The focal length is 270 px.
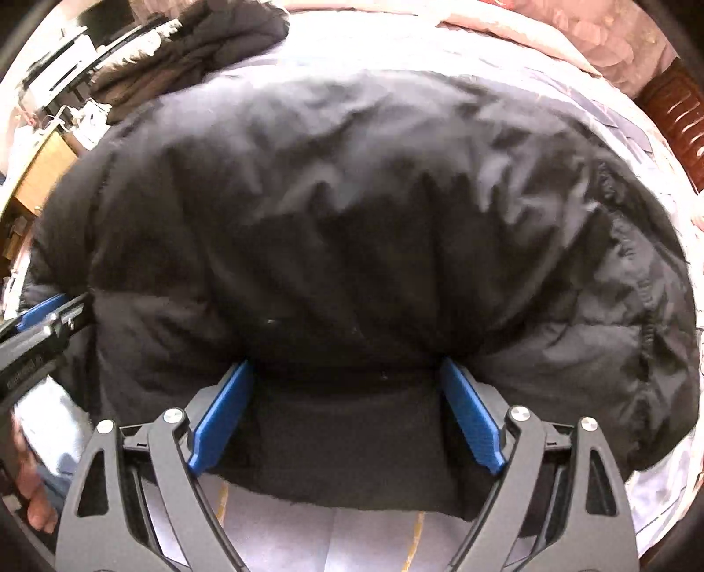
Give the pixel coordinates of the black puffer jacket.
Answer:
(352,229)

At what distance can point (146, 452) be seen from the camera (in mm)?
46
